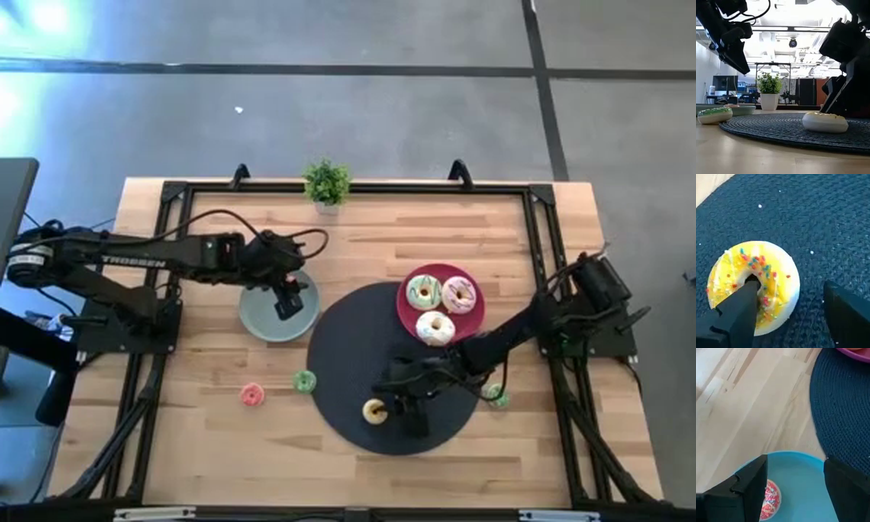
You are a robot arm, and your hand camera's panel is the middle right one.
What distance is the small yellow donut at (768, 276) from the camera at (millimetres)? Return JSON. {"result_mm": 101}
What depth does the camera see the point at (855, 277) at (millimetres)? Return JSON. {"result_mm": 114}
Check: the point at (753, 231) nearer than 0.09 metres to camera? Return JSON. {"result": false}
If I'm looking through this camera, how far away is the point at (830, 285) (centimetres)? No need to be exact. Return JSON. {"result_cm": 10}
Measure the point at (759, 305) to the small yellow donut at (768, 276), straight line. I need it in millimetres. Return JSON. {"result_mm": 15}
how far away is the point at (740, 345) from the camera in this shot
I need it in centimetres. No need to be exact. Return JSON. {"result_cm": 7}
